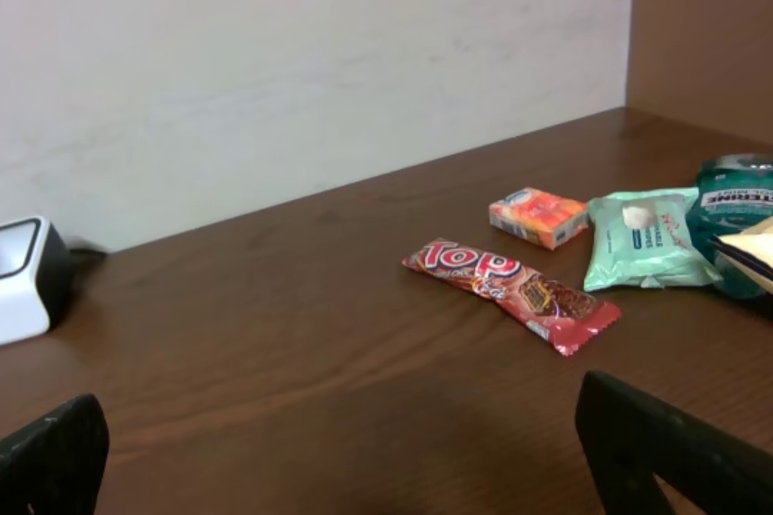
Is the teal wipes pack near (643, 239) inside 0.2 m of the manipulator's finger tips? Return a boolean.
false

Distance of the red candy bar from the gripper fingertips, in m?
roughly 0.283 m

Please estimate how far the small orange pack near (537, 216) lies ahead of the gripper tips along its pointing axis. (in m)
roughly 0.315 m

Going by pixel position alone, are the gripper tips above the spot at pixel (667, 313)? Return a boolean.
false

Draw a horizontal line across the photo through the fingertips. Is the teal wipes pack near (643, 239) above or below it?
above

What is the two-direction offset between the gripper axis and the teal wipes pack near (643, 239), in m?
right: 0.228 m, down: 0.058 m

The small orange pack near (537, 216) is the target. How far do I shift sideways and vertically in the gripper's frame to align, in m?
right: 0.183 m, down: 0.067 m

